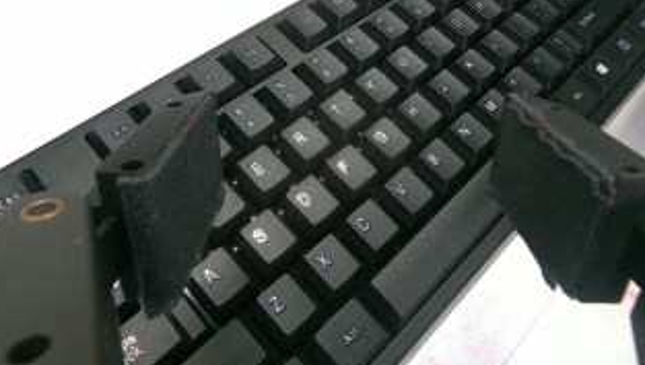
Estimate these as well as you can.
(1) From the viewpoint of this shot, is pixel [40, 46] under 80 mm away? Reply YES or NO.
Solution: NO
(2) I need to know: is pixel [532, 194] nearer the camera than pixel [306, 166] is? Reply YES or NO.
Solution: YES
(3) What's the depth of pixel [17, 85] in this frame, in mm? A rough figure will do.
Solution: 174
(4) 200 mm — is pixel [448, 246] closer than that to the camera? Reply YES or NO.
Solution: YES
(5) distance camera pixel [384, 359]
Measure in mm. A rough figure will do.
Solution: 134
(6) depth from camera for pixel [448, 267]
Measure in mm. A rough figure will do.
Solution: 146
